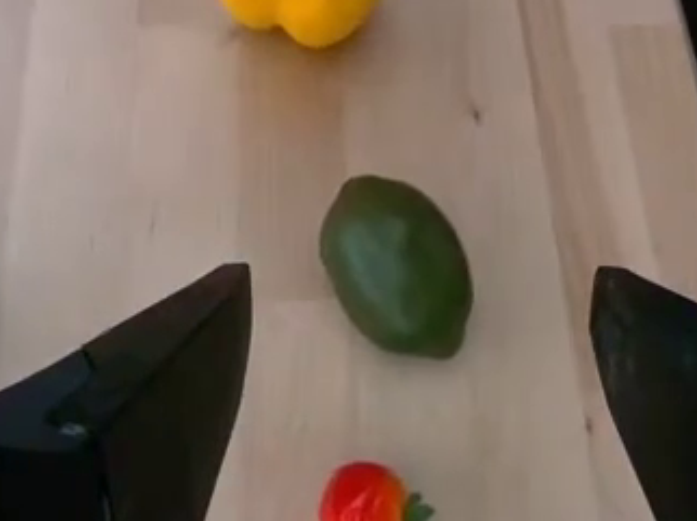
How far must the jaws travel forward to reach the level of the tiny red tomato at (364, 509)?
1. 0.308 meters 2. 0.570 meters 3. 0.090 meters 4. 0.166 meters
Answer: 3. 0.090 meters
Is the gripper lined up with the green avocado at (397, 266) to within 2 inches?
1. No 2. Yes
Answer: 1. No
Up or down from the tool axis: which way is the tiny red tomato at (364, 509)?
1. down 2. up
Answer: 1. down
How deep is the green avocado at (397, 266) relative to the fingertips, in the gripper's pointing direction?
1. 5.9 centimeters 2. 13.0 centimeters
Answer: 2. 13.0 centimeters
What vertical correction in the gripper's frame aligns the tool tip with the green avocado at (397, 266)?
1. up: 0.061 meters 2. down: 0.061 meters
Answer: 2. down: 0.061 meters
